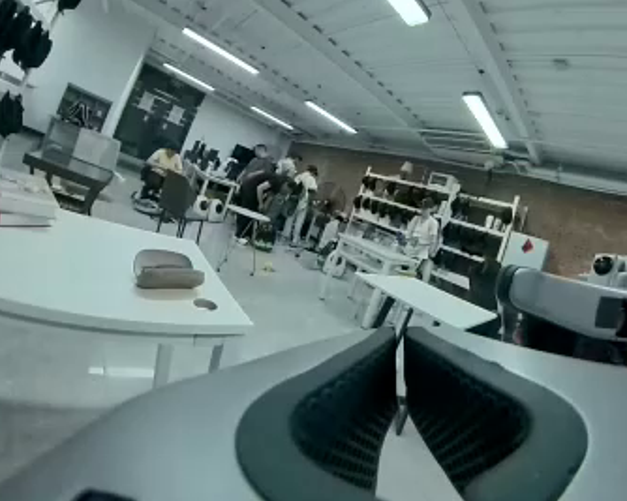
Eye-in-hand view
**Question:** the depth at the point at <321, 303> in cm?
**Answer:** ~325 centimetres

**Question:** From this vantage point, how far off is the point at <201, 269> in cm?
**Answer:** ~95 centimetres

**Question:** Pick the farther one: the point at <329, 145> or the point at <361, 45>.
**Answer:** the point at <329, 145>

